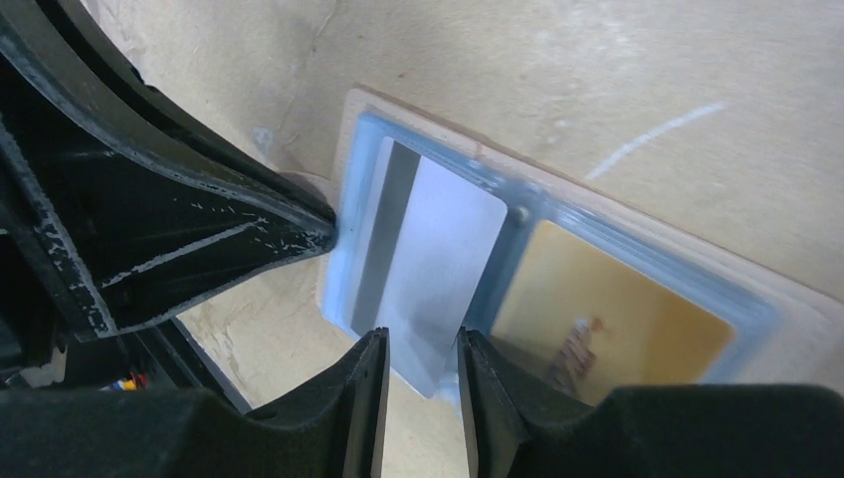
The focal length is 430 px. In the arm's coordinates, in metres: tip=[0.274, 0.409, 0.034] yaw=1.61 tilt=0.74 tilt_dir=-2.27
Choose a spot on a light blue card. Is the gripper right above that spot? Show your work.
Light blue card: pixel (429, 258)
Going straight down, the gripper lands at: (450, 329)
Offset right in the image ≈ -0.010 m
Offset up in the image ≈ 0.026 m
Image right, in the arm's axes = (cos(yaw), sin(yaw)) = (cos(1.61), sin(1.61)) = (-0.039, 0.999)
Image up, in the arm's axes = (-sin(yaw), cos(yaw)) = (-0.999, -0.039)
Move = offset right × image right + offset up × image up = -0.010 × (-0.039, 0.999) + 0.026 × (-0.999, -0.039) = (-0.026, -0.011) m
Target = tip + move = (0.274, 0.409) + (-0.026, -0.011) = (0.248, 0.398) m
Length of the move = √((-0.026)² + (-0.011)²) = 0.028 m
Lined up (within 0.02 m)? 0.028 ≥ 0.02, so no
